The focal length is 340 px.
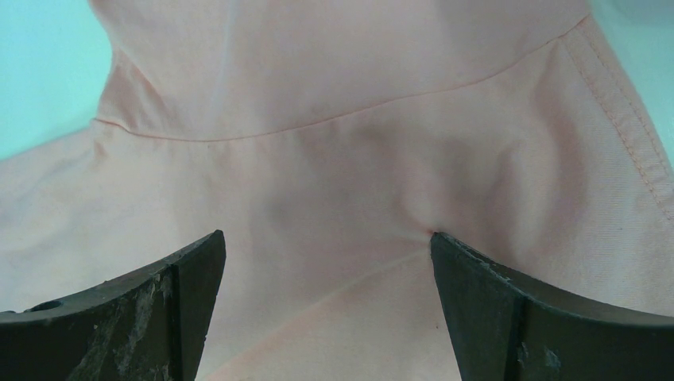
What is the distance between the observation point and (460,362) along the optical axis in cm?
11.6

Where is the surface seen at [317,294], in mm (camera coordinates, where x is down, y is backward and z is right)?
(51, -171, -10)

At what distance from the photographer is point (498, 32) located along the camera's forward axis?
0.464ft

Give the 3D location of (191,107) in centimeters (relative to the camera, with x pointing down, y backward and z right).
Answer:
(-4.6, -18.3, -7.8)

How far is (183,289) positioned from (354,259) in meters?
0.081

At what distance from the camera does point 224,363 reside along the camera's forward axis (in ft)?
0.620

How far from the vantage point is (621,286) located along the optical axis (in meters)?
0.136

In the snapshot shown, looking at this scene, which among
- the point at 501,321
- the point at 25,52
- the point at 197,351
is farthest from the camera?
the point at 25,52

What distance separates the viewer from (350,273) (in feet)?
0.544

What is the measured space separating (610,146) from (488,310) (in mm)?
91

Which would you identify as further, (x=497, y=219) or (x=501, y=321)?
(x=497, y=219)

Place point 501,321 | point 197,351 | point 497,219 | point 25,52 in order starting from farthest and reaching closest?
point 25,52
point 497,219
point 197,351
point 501,321

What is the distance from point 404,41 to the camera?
152 mm

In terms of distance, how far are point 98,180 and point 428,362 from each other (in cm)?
20.8

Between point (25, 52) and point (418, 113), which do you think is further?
point (25, 52)

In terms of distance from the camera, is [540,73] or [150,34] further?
[150,34]

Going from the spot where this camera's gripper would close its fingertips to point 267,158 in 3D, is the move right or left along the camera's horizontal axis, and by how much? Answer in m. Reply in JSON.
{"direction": "left", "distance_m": 0.031}

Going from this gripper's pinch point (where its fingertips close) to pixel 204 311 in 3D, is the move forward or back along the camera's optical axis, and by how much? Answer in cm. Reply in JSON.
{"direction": "back", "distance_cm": 2.5}

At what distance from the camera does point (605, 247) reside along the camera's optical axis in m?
0.136

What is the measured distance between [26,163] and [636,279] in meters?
0.333

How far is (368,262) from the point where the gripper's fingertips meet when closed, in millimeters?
27

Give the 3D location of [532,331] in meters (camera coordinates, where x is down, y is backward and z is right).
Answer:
(0.031, -0.075, 0.043)

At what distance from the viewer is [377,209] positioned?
16.0 centimetres

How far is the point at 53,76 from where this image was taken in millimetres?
206

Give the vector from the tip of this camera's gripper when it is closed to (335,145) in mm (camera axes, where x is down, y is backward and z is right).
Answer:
(-43, -14, 3)

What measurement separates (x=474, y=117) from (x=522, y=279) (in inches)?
3.05

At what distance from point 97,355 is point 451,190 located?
133 millimetres
